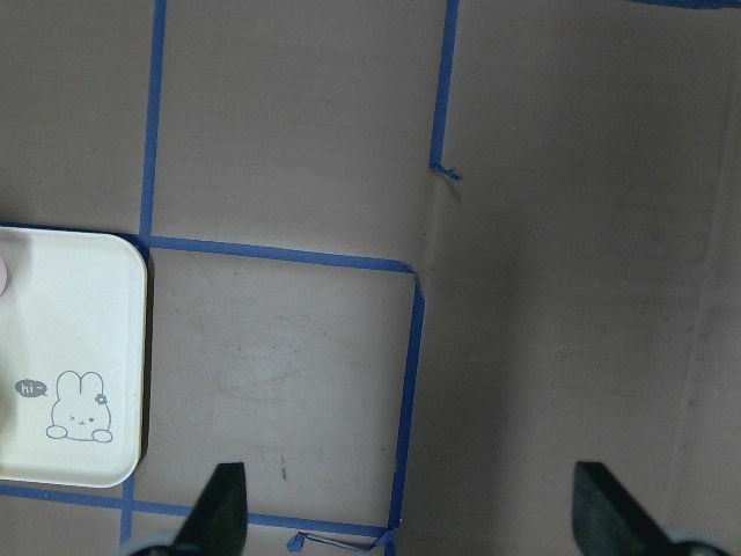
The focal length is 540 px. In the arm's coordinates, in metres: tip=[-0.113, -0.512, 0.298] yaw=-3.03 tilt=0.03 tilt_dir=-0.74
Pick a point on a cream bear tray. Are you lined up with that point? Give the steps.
Cream bear tray: pixel (73, 301)
Spot straight below the gripper: (395, 318)
Gap right in the image ≈ -0.281 m
Gap up in the image ≈ 0.017 m
Image right, in the arm's axes = (cos(yaw), sin(yaw)) = (cos(-3.03), sin(-3.03)) = (-0.994, -0.111)
Image up, in the arm's axes = (-sin(yaw), cos(yaw)) = (0.111, -0.994)
Move = gap right · image right + gap up · image up = -0.281 · (-0.994, -0.111) + 0.017 · (0.111, -0.994) = (0.281, 0.014) m
Target = tip + move = (-0.113, -0.512) + (0.281, 0.014) = (0.168, -0.498) m
Distance to move = √(0.281² + 0.014²) = 0.281 m
Lined up (within 0.02 m)? 0.281 ≥ 0.02, so no
